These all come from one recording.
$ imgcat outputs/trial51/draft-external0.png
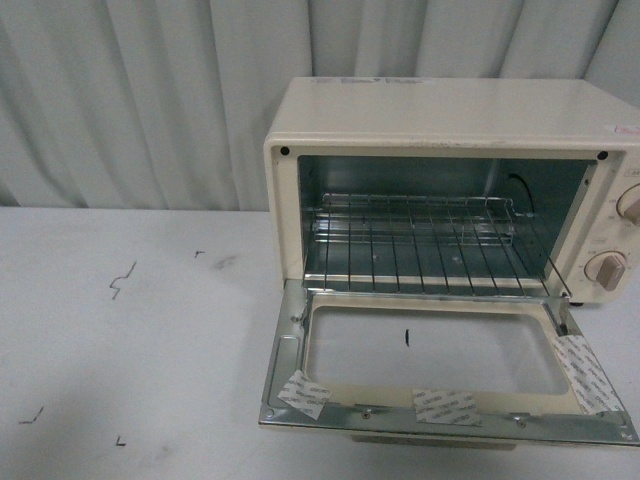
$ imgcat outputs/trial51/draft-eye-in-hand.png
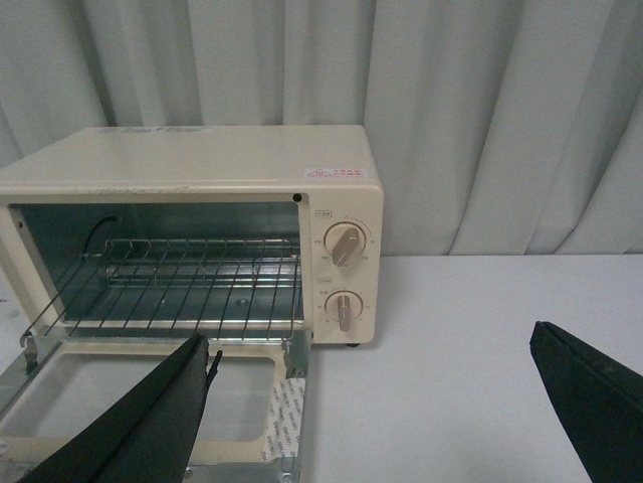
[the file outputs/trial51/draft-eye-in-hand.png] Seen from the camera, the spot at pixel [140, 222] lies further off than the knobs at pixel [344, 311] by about 0.144 m.
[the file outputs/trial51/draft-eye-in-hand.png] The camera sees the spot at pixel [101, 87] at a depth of 0.503 m.
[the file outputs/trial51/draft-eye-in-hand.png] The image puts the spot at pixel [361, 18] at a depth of 0.440 m.
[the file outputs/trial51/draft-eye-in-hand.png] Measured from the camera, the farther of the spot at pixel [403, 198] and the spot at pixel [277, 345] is the spot at pixel [403, 198].
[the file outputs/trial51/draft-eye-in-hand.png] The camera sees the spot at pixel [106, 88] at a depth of 0.504 m.
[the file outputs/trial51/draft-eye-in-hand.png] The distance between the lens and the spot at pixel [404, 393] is 0.401 m.
